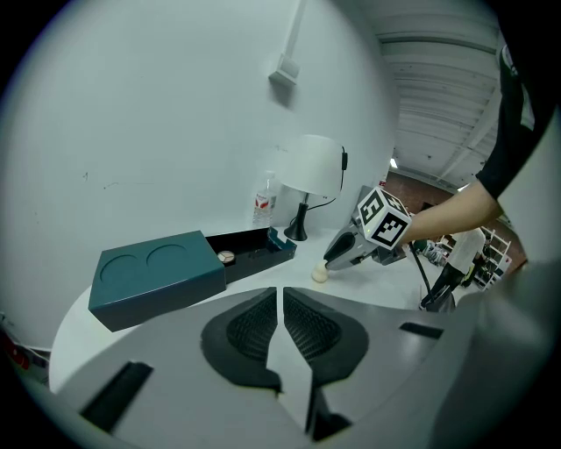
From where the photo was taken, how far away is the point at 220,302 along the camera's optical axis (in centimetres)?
7.7

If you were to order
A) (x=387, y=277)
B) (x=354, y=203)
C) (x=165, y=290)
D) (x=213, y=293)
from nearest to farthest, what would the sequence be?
1. (x=165, y=290)
2. (x=213, y=293)
3. (x=387, y=277)
4. (x=354, y=203)

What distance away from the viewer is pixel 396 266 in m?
0.440

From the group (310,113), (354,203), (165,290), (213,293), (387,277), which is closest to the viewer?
(165,290)

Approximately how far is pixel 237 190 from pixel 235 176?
0.153 ft

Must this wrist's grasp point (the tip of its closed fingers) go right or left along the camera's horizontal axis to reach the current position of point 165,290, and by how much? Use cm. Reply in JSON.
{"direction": "left", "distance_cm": 18.3}

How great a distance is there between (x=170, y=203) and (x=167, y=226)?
0.230 feet

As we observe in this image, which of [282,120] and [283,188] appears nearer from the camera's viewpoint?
[282,120]

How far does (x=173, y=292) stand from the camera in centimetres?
16.3

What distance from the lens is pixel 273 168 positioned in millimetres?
457

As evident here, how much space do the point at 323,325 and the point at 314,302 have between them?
0.73 inches

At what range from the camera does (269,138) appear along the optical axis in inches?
15.45

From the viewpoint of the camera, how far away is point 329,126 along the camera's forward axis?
515 mm

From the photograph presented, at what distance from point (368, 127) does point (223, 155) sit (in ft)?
3.414

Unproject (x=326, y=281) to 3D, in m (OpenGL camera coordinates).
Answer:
(0.125, -0.154, -0.327)

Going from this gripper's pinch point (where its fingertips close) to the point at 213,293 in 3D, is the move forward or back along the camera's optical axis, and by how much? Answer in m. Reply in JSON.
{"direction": "forward", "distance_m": 0.119}

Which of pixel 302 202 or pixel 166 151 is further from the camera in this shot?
pixel 302 202

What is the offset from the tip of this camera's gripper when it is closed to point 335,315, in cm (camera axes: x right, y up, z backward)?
(2.3, 0.3, 4.8)

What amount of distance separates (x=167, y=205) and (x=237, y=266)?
26.2 centimetres

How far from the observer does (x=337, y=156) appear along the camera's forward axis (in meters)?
0.362

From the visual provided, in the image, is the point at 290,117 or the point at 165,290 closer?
the point at 165,290

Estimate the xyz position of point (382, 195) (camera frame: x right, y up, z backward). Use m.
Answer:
(0.173, 0.048, -0.188)

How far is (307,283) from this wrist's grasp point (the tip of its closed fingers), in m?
0.231

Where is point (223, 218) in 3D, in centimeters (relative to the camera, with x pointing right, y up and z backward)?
(-19.0, 1.9, -42.2)

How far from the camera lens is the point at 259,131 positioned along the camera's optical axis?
36.4cm

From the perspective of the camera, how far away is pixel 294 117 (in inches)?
15.88

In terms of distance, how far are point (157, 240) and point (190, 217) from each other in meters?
0.134
